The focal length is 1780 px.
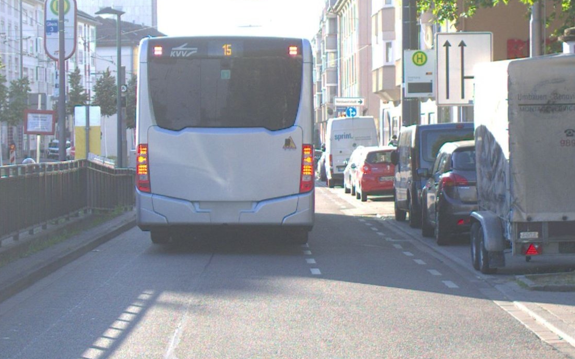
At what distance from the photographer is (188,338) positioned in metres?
14.1

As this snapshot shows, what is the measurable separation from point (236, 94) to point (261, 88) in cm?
36

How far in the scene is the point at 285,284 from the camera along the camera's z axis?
65.3 ft

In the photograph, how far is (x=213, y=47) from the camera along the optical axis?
964 inches

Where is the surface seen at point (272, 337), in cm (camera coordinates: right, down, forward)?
(-12, 125, 1413)

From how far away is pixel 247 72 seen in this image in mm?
24488

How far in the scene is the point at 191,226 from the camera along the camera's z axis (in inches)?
970

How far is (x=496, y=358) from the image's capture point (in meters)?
13.1

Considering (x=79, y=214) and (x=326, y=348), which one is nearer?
(x=326, y=348)

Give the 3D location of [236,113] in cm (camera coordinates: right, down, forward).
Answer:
(-70, -90, 2449)

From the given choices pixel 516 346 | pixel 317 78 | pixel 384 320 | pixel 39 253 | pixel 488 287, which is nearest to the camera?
pixel 516 346

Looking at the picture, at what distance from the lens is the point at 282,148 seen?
24.6 meters

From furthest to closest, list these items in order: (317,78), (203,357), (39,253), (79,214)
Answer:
(79,214) → (317,78) → (39,253) → (203,357)

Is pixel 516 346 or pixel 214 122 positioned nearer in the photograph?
pixel 516 346

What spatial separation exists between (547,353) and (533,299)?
14.5ft

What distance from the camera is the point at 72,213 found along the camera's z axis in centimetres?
2653

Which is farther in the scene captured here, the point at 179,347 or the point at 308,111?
the point at 308,111

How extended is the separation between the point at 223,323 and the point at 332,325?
957 millimetres

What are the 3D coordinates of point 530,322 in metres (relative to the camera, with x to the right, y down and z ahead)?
(2.15, 1.26, 15.81)

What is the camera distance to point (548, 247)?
20.0m

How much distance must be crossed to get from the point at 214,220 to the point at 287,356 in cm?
1152

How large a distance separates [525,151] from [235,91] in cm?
566

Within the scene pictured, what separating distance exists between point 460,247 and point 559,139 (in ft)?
23.6
